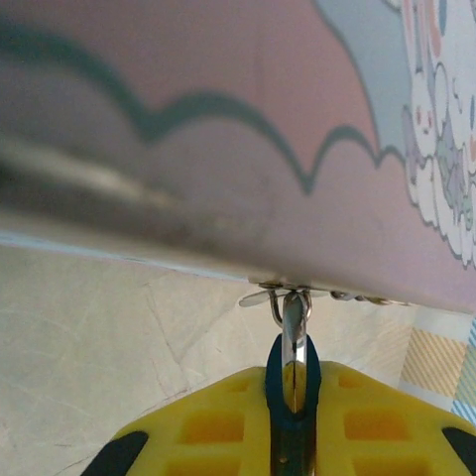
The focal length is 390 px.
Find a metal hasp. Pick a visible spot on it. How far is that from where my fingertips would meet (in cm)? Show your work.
Where the fingertips would meet: at (292, 386), depth ~ 9.3 cm
Metal hasp: at (293, 367), depth ~ 7.7 cm
Ahead = object depth - fingertip depth = 7.7 - 9.3 = -1.6 cm
Right of the fingertips ~ 0.0 cm
Down from the fingertips ~ -1.0 cm
Total distance = sqrt(ahead**2 + right**2 + down**2) = sqrt((-1.6)**2 + 0.0**2 + (-1.0)**2) = 1.9 cm
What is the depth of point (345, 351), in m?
0.340
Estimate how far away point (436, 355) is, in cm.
62.2
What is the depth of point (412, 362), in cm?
63.8
